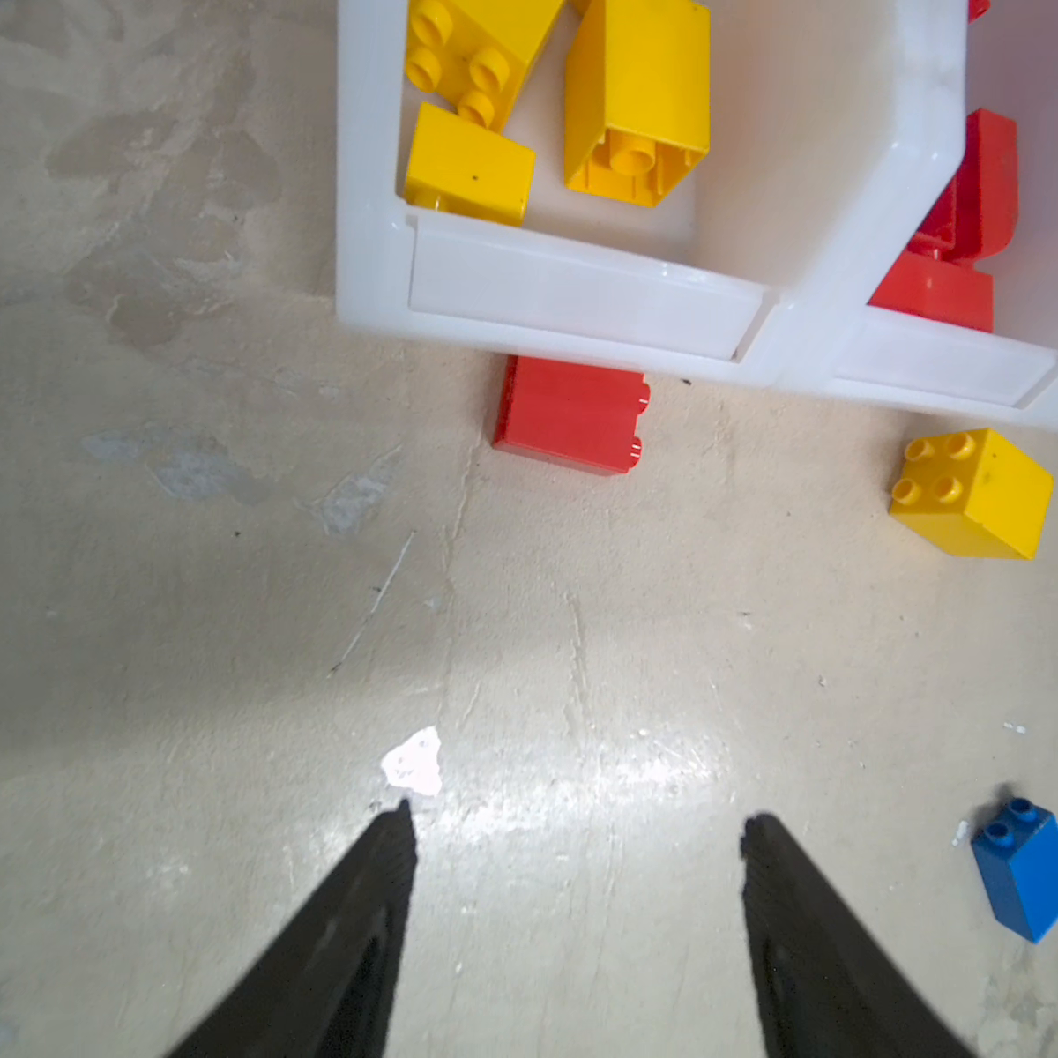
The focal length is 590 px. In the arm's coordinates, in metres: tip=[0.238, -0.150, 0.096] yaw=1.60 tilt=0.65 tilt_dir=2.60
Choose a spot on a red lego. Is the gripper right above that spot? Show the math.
Red lego: pixel (570, 416)
Where the gripper would land: (483, 722)
Gap right in the image: about 0.020 m
Gap up in the image: about 0.080 m
Image right, in the arm's axes = (cos(yaw), sin(yaw)) = (cos(1.60), sin(1.60)) = (-0.029, 1.000)
Image up, in the arm's axes = (-sin(yaw), cos(yaw)) = (-1.000, -0.029)
Move = gap right * image right + gap up * image up = 0.020 * (-0.029, 1.000) + 0.080 * (-1.000, -0.029) = (-0.081, 0.018) m
New position = tip + move = (0.238, -0.150) + (-0.081, 0.018) = (0.157, -0.132) m
Distance to move = sqrt((-0.081)^2 + 0.018^2) = 0.083 m
Lined up (within 0.02 m)? 0.083 >= 0.02, so no
